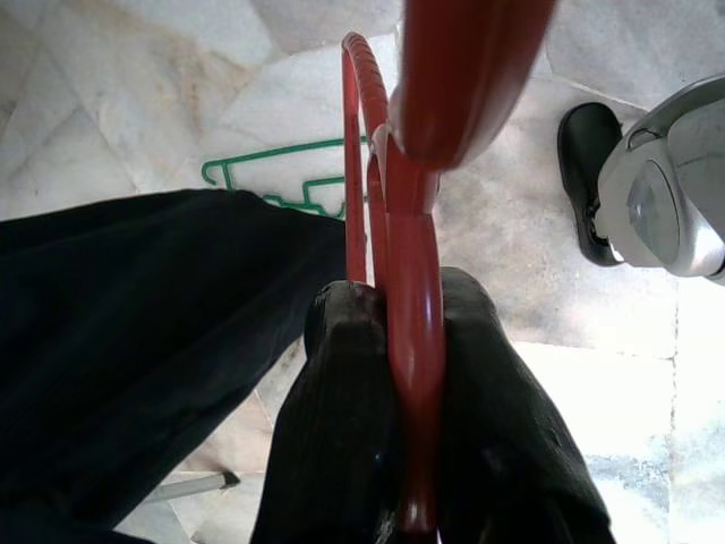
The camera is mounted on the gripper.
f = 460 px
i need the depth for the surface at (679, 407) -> About 63.9 cm from the camera.
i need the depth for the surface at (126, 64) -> About 70.3 cm from the camera.
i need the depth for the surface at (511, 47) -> About 5.1 cm from the camera.
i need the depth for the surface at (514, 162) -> About 59.3 cm from the camera.
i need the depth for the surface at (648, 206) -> About 27.9 cm from the camera.
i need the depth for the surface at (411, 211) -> About 6.6 cm from the camera.
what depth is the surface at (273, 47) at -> The surface at (273, 47) sits about 62.8 cm away.
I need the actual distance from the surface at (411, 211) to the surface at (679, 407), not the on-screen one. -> They're about 74.0 cm apart.
